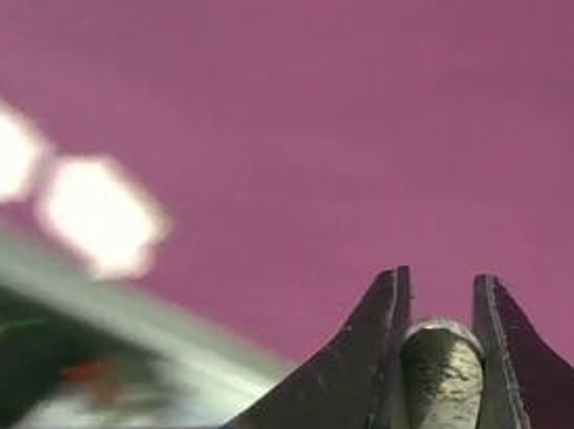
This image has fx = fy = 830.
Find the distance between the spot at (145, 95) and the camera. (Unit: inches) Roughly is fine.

13 in or so.

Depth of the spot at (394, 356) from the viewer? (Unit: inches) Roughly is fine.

4 in or so.

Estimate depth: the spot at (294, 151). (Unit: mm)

Somewhere near 310 mm.

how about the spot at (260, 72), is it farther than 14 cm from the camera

Yep.

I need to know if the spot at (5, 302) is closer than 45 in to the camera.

Yep.

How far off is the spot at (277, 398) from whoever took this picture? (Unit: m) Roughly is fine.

Roughly 0.09 m from the viewpoint.

